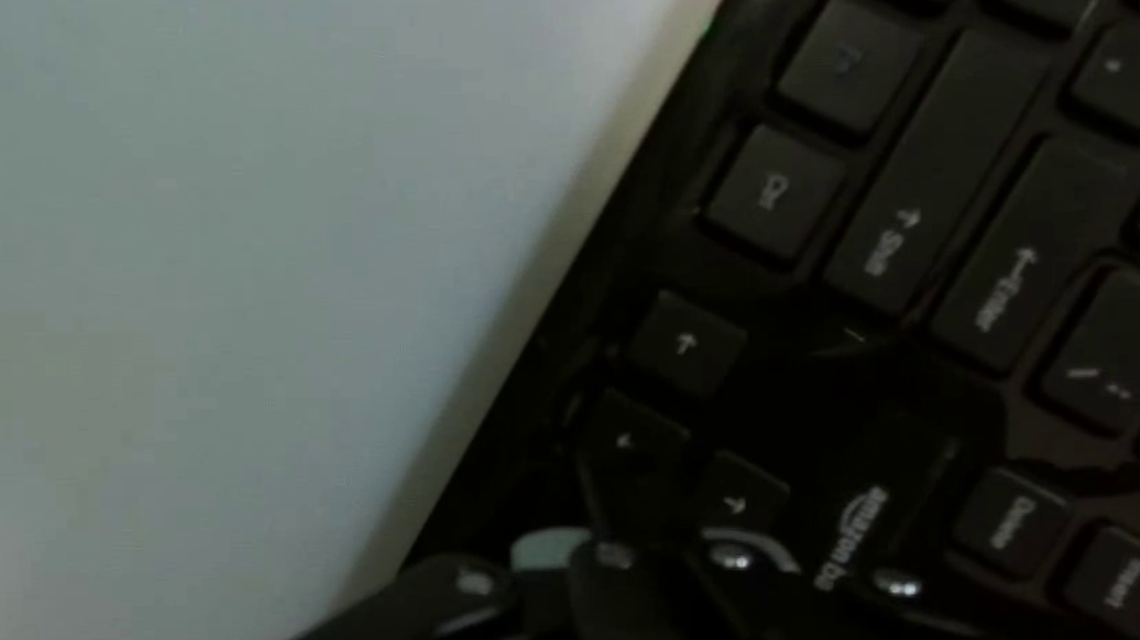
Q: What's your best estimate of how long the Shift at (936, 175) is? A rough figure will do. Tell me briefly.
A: Around 5cm, longest side.
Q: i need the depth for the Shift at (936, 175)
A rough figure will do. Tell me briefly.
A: Maybe 16cm.
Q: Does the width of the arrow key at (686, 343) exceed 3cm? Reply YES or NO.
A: NO.
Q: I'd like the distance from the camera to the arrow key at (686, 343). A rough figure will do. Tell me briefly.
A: Approximately 17cm.
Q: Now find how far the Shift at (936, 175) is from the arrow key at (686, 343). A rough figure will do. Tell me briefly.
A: 5cm
